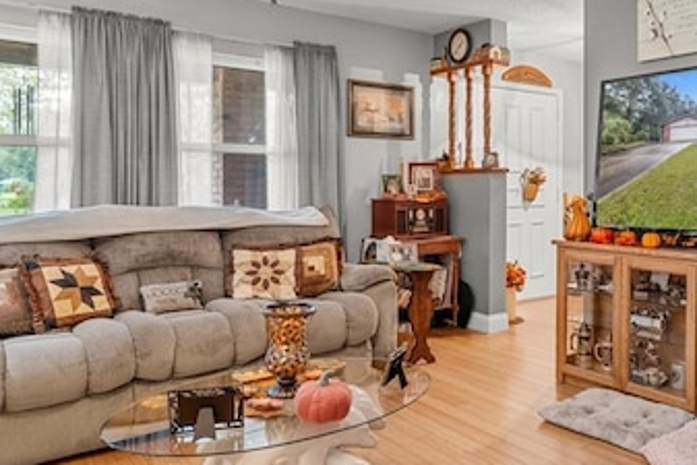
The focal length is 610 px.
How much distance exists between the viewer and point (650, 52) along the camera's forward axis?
3.38 m

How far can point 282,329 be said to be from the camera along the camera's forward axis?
2.48 meters

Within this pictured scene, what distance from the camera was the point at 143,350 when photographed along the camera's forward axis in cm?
311

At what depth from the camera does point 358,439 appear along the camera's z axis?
2403 mm

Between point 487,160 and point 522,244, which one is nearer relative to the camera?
point 487,160

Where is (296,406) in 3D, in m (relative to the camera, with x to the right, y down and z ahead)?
(-0.16, 0.59, 2.20)

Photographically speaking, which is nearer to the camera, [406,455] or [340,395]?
[340,395]

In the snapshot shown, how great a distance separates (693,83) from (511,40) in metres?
2.57

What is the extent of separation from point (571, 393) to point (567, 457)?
835 millimetres

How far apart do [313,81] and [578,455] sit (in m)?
3.28

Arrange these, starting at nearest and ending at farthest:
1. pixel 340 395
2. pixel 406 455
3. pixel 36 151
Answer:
pixel 340 395 < pixel 406 455 < pixel 36 151

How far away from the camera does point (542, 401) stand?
3345 millimetres

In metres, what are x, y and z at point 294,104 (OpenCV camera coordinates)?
(-0.38, -0.98, 4.75)

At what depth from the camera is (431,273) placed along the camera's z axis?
14.1 ft

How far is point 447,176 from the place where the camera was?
5138 millimetres

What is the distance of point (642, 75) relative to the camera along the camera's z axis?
3388 mm

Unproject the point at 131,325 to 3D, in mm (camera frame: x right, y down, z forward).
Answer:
(-1000, 434, 3211)

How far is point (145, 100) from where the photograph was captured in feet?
13.8

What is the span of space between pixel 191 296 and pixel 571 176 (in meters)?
4.38

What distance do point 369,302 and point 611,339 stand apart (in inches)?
57.1

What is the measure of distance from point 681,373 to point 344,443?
6.26 ft

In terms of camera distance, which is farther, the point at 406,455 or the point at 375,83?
the point at 375,83

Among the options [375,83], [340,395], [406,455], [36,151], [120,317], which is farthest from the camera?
[375,83]
